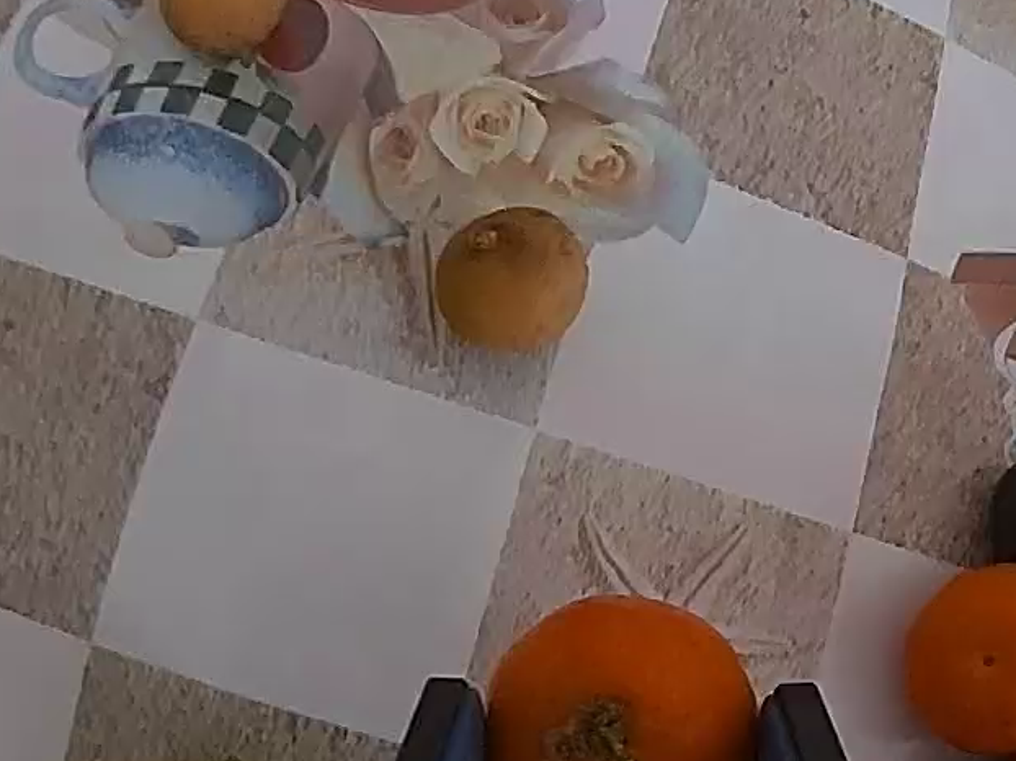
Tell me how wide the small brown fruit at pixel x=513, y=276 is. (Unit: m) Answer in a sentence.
My estimate is 0.026 metres.
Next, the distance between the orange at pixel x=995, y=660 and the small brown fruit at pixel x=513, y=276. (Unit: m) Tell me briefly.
Looks like 0.111 metres.
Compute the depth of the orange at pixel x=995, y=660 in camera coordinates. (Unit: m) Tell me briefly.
0.172 metres, roughly.
